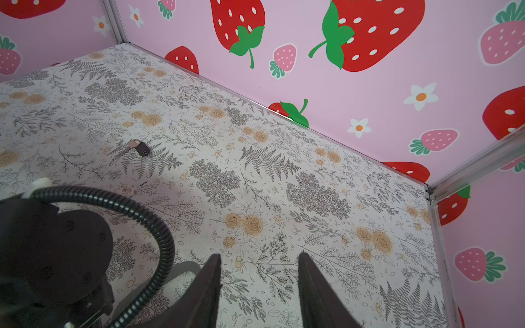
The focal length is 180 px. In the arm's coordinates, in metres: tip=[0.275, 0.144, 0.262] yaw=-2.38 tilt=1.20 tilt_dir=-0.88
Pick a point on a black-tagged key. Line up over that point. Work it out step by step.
Black-tagged key: at (143, 151)
Spot straight below the gripper: (226, 311)
Error right in the picture ≈ -0.219 m
Error up in the picture ≈ 0.268 m
Picture right, in the arm's axes = (cos(yaw), sin(yaw)) = (cos(-2.38), sin(-2.38)) = (-0.724, -0.690)
Picture up, in the arm's axes = (-sin(yaw), cos(yaw)) = (0.690, -0.724)
Move = error right * picture right + error up * picture up = -0.219 * (-0.724, -0.690) + 0.268 * (0.690, -0.724) = (0.343, -0.043) m
New position = tip + move = (0.275, 0.144) + (0.343, -0.043) = (0.618, 0.101) m
Distance to move = sqrt(0.343^2 + (-0.043)^2) = 0.346 m
Already lined up (within 0.02 m)? 0.346 >= 0.02, so no
